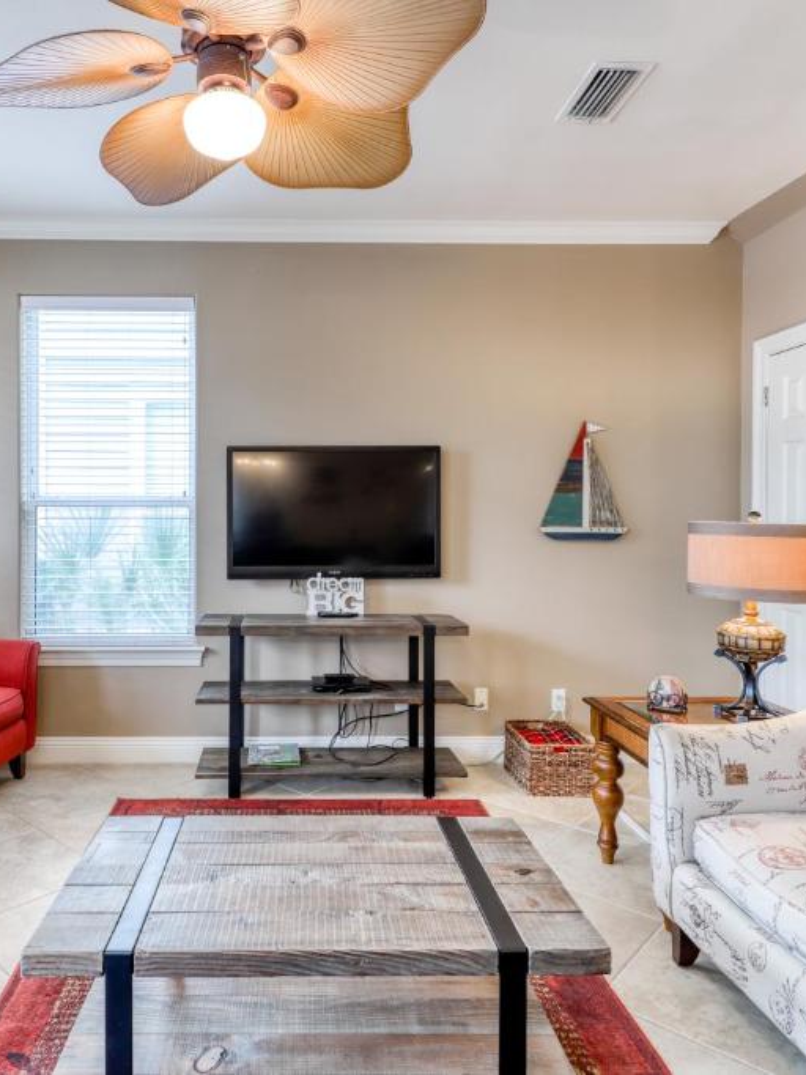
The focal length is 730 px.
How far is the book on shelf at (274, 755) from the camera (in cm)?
333.8
